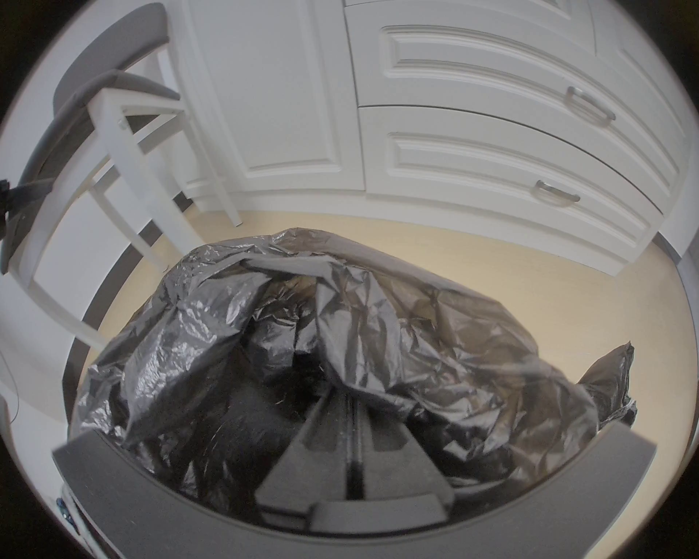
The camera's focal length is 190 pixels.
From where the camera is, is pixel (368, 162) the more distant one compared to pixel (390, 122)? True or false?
True.

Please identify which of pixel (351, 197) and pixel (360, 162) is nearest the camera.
Pixel (360, 162).

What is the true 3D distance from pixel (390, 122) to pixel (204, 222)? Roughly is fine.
Roughly 77 centimeters.

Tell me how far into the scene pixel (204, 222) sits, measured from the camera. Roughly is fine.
Roughly 64 centimeters.

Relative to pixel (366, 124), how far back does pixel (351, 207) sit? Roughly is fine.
Roughly 18 centimeters.

